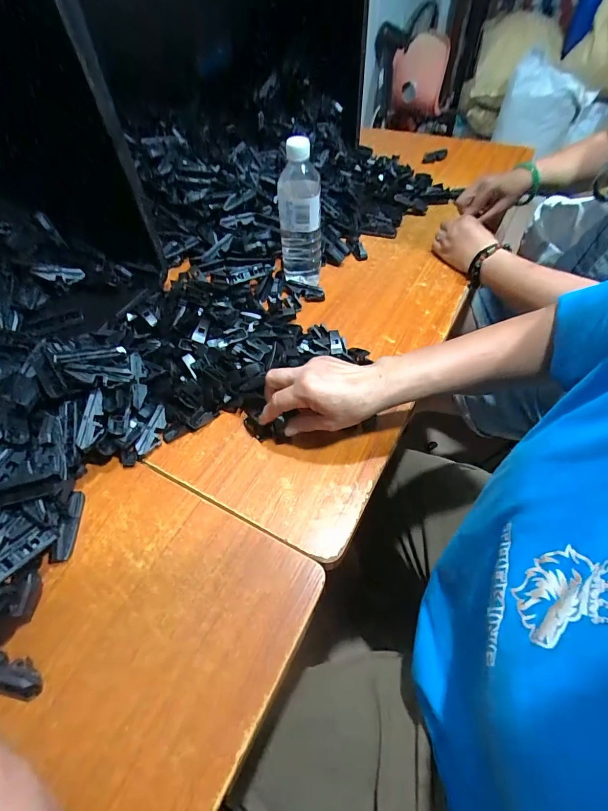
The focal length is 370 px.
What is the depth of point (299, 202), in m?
0.560
